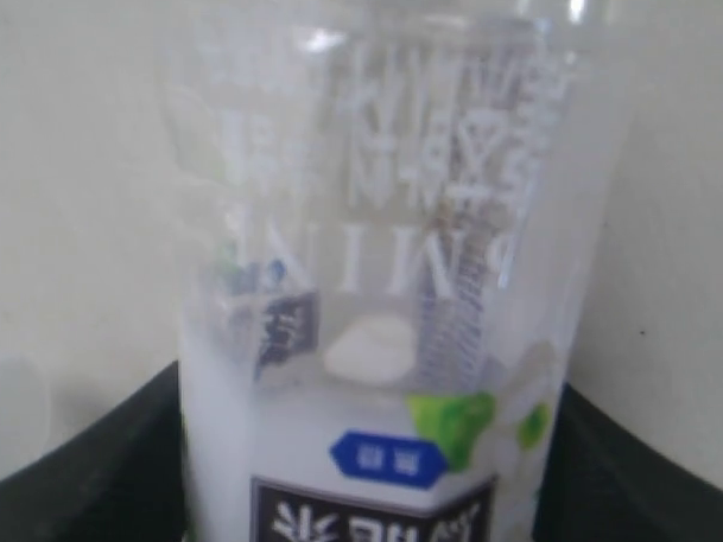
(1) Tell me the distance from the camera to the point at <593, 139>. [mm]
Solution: As far as I can tell, the point at <593, 139> is 114 millimetres from the camera.
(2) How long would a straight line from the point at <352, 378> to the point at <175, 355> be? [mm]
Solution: The real-world distance between the point at <352, 378> and the point at <175, 355> is approximately 90 millimetres.
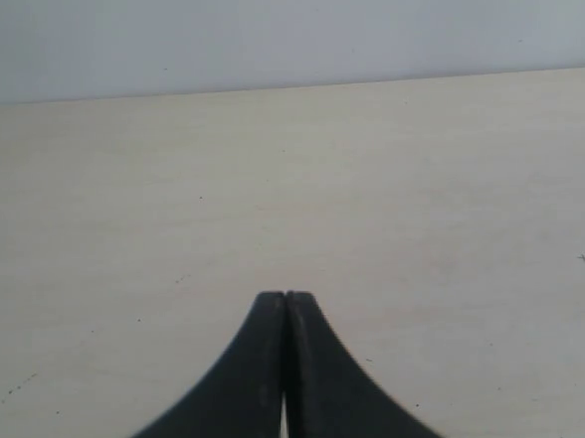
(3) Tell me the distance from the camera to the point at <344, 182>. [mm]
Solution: As far as I can tell, the point at <344, 182> is 483 millimetres from the camera.
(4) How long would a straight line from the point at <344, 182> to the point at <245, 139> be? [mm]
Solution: The real-world distance between the point at <344, 182> and the point at <245, 139> is approximately 137 millimetres.
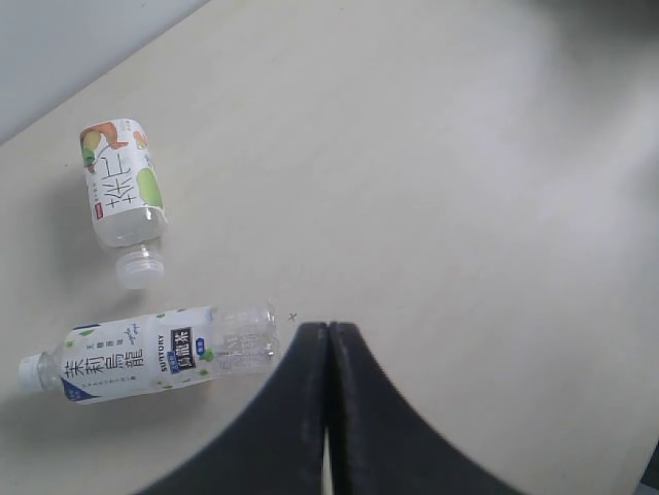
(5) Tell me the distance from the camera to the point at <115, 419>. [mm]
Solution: As far as I can tell, the point at <115, 419> is 439 millimetres from the camera.
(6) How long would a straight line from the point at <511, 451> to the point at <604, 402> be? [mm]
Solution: The real-world distance between the point at <511, 451> and the point at <604, 402> is approximately 99 millimetres.
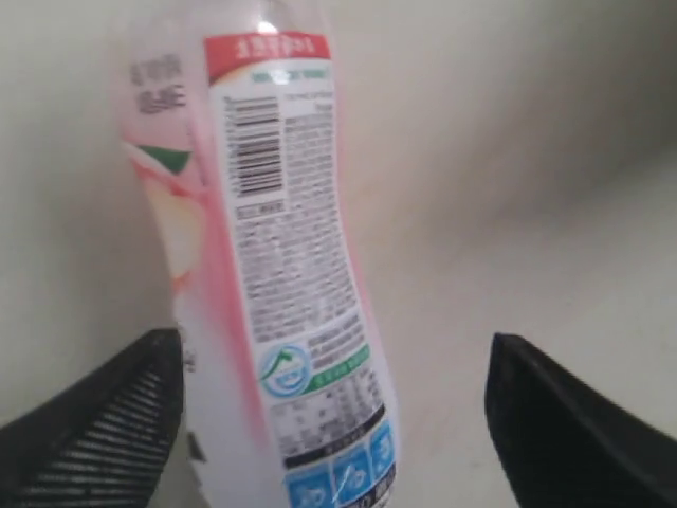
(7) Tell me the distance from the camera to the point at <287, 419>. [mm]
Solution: As far as I can tell, the point at <287, 419> is 139 millimetres from the camera.
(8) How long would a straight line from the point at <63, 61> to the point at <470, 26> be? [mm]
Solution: The real-world distance between the point at <63, 61> and the point at <470, 26> is approximately 146 millimetres.
